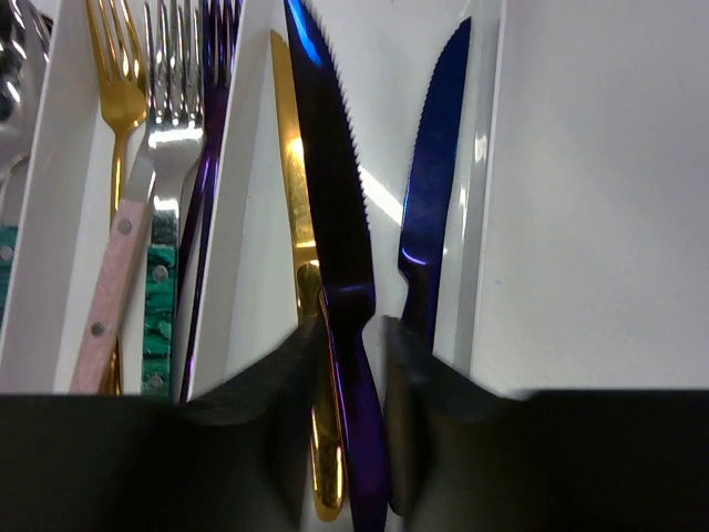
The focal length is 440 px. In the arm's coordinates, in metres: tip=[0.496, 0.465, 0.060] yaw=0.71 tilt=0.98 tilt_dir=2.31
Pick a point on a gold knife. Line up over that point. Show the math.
Gold knife: pixel (326, 437)
Going straight down, the gripper lands at: (355, 324)
Gap right in the picture: about -0.012 m
Gap up in the picture: about -0.046 m
Picture right, in the arm's axes = (cos(yaw), sin(yaw)) = (cos(0.71), sin(0.71)) = (0.758, 0.652)
Picture up, in the arm's axes = (-sin(yaw), cos(yaw)) = (-0.652, 0.758)
Move = gap right * picture right + gap up * picture up = -0.012 * (0.758, 0.652) + (-0.046) * (-0.652, 0.758) = (0.021, -0.043) m
Target = tip + move = (0.496, 0.465) + (0.021, -0.043) = (0.517, 0.422) m
Length of the move = sqrt(0.021^2 + (-0.043)^2) = 0.048 m
Lined up before moving (within 0.02 m)? 0.048 >= 0.02, so no
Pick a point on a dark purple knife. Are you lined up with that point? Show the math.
Dark purple knife: pixel (340, 227)
Going straight down, the gripper lands at: (355, 324)
Gap right in the picture: about -0.005 m
Gap up in the picture: about 0.040 m
Picture right, in the arm's axes = (cos(yaw), sin(yaw)) = (cos(0.71), sin(0.71)) = (0.758, 0.652)
Picture up, in the arm's axes = (-sin(yaw), cos(yaw)) = (-0.652, 0.758)
Move = gap right * picture right + gap up * picture up = -0.005 * (0.758, 0.652) + 0.040 * (-0.652, 0.758) = (-0.030, 0.027) m
Target = tip + move = (0.496, 0.465) + (-0.030, 0.027) = (0.466, 0.492) m
Length of the move = sqrt((-0.030)^2 + 0.027^2) = 0.040 m
Lined up (within 0.02 m)? 0.040 >= 0.02, so no
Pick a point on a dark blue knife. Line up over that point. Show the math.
Dark blue knife: pixel (427, 202)
Going straight down, the gripper lands at: (355, 324)
Gap right in the picture: about 0.032 m
Gap up in the picture: about 0.052 m
Picture right, in the arm's axes = (cos(yaw), sin(yaw)) = (cos(0.71), sin(0.71)) = (0.758, 0.652)
Picture up, in the arm's axes = (-sin(yaw), cos(yaw)) = (-0.652, 0.758)
Move = gap right * picture right + gap up * picture up = 0.032 * (0.758, 0.652) + 0.052 * (-0.652, 0.758) = (-0.010, 0.060) m
Target = tip + move = (0.496, 0.465) + (-0.010, 0.060) = (0.486, 0.525) m
Length of the move = sqrt((-0.010)^2 + 0.060^2) = 0.061 m
Lined up before moving (within 0.02 m)? 0.061 >= 0.02, so no
